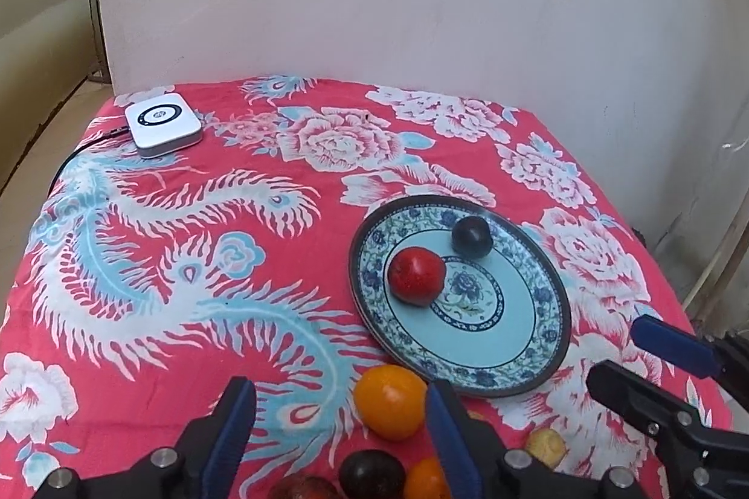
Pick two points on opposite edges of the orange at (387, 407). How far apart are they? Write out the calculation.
Real size ≈ 3.3 cm
Edges: (385, 440), (391, 364)
Size in pixels = √((391 - 385)² + (440 - 364)²) = 76 px
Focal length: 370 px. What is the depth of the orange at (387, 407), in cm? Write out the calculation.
Depth = focal length · real size / size in pixels = 370 · 3.3 / 76 = 16.1 cm
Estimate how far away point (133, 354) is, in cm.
17.0
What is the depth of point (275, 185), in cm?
25.8
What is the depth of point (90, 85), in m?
1.541
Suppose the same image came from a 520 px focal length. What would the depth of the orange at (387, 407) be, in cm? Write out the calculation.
Depth = focal length · real size / size in pixels = 520 · 3.3 / 76 = 22.6 cm
